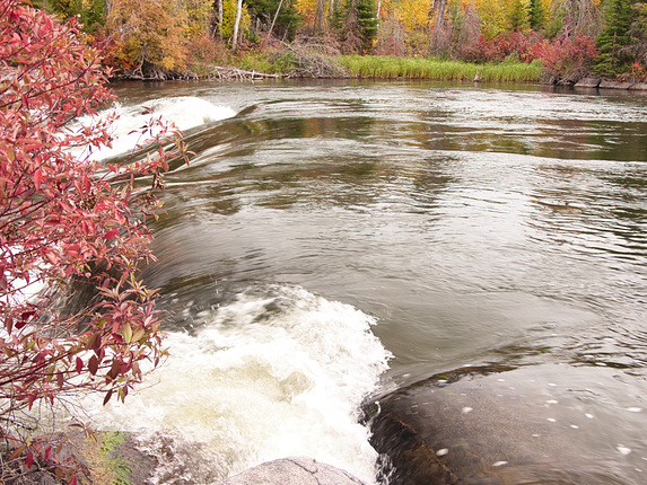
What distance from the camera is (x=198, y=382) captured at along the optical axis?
347 centimetres

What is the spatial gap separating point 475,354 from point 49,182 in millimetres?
2962

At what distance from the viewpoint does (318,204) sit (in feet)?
23.6

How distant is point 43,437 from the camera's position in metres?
2.39

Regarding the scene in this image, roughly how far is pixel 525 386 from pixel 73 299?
3829 millimetres

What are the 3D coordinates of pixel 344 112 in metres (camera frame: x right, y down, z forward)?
(0.63, -3.85, 16.09)

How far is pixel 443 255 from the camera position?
5619 millimetres

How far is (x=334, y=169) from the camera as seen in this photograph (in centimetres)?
908

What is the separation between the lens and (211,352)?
3861 millimetres

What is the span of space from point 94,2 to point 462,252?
34554 millimetres

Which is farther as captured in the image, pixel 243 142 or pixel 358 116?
pixel 358 116

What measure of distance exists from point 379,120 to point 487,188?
7.00 meters

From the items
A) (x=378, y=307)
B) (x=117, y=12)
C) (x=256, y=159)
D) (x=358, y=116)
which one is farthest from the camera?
(x=117, y=12)

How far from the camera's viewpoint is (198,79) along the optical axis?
95.7ft

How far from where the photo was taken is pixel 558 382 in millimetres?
3413

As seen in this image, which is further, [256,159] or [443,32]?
[443,32]

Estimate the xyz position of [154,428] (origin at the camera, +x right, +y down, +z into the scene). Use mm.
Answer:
(-927, 1016, 2968)

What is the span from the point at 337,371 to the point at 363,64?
31136mm

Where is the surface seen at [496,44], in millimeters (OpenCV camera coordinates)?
(13569, -15574, 42999)

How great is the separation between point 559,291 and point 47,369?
4185mm

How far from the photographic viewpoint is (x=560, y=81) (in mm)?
31027

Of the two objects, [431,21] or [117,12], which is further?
[431,21]

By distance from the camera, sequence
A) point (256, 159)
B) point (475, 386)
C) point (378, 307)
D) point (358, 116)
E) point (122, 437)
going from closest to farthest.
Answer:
point (122, 437) < point (475, 386) < point (378, 307) < point (256, 159) < point (358, 116)
